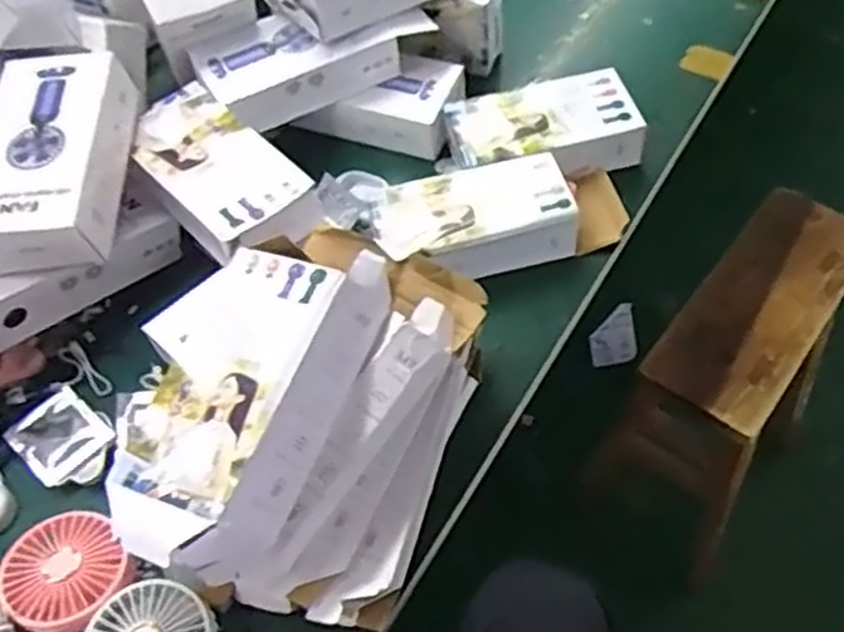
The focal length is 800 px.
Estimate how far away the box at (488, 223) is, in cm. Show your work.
Edges: (377, 241), (574, 198)
Real span ≈ 20.3 cm
Span in pixels = sqrt((574 - 377)^2 + (241 - 198)^2) = 202 px
Depth = focal length * real span / span in pixels = 800 * 20.3 / 202 = 80.4 cm
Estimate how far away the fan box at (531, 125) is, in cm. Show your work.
Edges: (451, 154), (642, 115)
Real span ≈ 21.3 cm
Span in pixels = sqrt((642 - 451)^2 + (154 - 115)^2) = 195 px
Depth = focal length * real span / span in pixels = 800 * 21.3 / 195 = 87.4 cm
